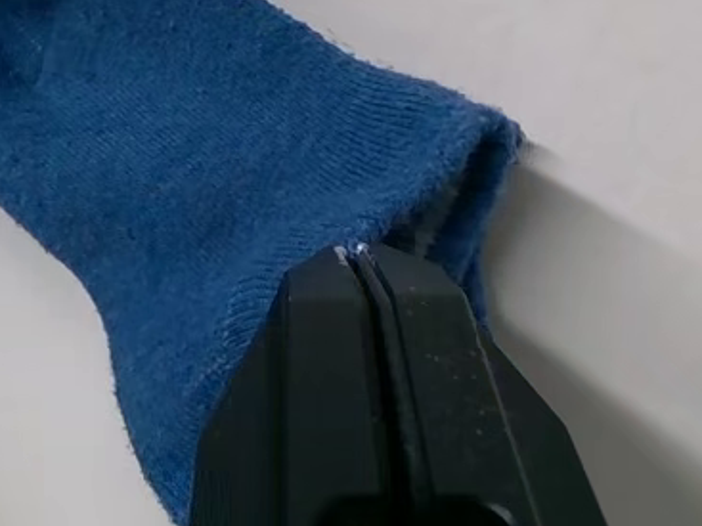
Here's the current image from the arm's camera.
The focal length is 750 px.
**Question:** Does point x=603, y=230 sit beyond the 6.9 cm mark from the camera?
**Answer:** Yes

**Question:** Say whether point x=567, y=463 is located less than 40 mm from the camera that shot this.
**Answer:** No

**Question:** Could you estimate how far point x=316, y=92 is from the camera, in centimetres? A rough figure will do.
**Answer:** Approximately 14 cm

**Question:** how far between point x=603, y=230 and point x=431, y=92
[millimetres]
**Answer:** Approximately 43 mm

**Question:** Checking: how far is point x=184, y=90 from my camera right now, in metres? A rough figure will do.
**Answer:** Approximately 0.15 m

